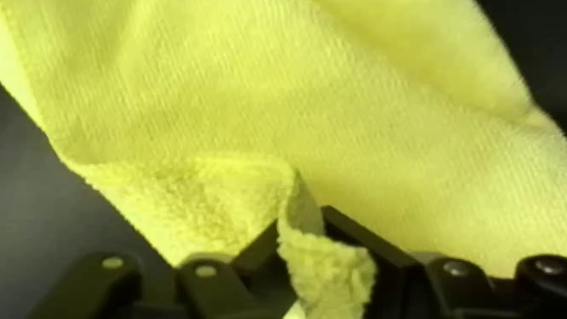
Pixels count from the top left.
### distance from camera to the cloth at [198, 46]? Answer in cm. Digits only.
18.1

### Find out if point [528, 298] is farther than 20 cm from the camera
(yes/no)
No.

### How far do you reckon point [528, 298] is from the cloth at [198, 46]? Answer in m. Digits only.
0.107

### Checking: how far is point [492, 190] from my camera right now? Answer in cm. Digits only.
19.1

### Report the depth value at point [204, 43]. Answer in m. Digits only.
0.181

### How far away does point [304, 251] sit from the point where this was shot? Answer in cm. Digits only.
14.0

